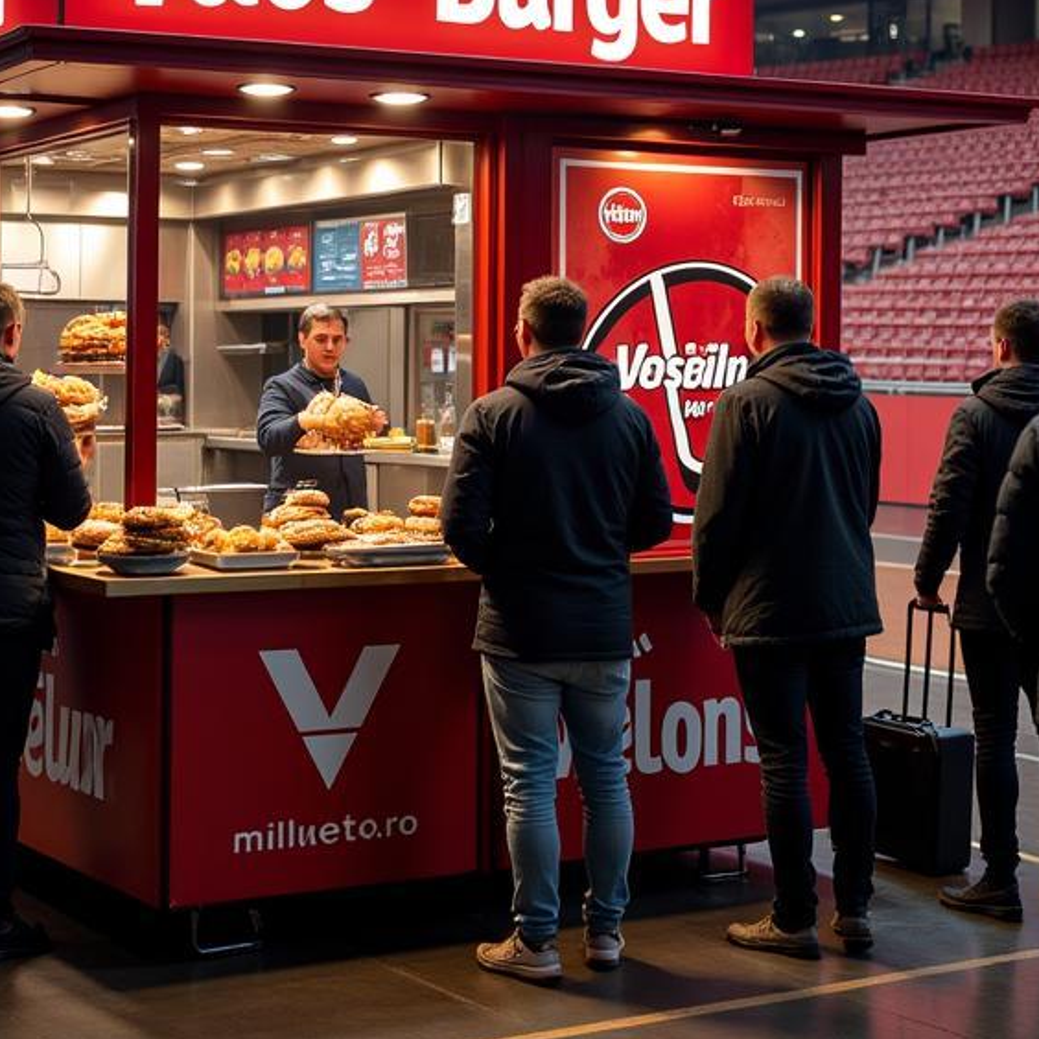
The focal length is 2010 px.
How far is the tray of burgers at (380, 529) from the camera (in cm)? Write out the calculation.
Edges: (325, 551), (442, 529)
Physical size ≈ 33.5 cm
Size in the image = sqrt((442 - 325)^2 + (551 - 529)^2) = 119 px
Distance from the camera = focal length * physical size / size in the image = 2010 * 33.5 / 119 = 565.8 cm
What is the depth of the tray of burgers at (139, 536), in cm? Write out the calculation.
Edges: (97, 553), (189, 553)
Physical size ≈ 24.3 cm
Size in the image = 189 - 97 = 92 px
Distance from the camera = focal length * physical size / size in the image = 2010 * 24.3 / 92 = 530.9 cm
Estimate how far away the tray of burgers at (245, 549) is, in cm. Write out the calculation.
Edges: (192, 554), (298, 554)
Physical size ≈ 29.3 cm
Size in the image = 298 - 192 = 106 px
Distance from the camera = focal length * physical size / size in the image = 2010 * 29.3 / 106 = 555.6 cm
